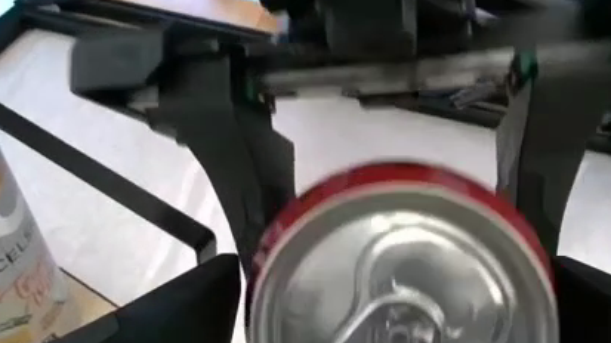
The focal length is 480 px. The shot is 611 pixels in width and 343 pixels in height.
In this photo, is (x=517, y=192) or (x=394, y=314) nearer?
(x=394, y=314)

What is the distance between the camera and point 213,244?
0.620 ft

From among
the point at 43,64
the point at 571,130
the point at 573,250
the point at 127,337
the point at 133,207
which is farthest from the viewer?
the point at 43,64

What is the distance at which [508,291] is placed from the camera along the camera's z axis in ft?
0.267

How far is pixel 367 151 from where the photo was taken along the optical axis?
1.650ft

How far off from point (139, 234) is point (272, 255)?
1.108ft

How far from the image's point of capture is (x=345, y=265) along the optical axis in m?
0.087

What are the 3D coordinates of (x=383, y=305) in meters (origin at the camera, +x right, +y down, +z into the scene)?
(0.014, 0.024, 0.085)

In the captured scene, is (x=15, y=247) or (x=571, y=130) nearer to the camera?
(x=571, y=130)

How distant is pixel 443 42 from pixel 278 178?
5.9 cm

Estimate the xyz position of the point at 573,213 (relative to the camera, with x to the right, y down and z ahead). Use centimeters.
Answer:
(27.7, 4.3, 47.8)

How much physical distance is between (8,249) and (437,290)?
0.194m

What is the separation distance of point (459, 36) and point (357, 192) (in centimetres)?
6.6

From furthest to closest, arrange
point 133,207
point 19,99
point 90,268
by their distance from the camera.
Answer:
point 19,99 → point 90,268 → point 133,207

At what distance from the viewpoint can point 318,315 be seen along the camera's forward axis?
8.8 centimetres

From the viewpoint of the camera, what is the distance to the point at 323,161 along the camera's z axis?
484 millimetres

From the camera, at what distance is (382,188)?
86mm

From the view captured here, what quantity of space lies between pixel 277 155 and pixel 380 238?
0.201ft

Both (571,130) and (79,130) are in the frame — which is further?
(79,130)

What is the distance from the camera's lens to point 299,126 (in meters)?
0.518

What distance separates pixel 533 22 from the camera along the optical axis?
0.123 m

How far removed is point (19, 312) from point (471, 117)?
0.482 metres

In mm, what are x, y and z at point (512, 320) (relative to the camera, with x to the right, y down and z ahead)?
(36, 26, 81)
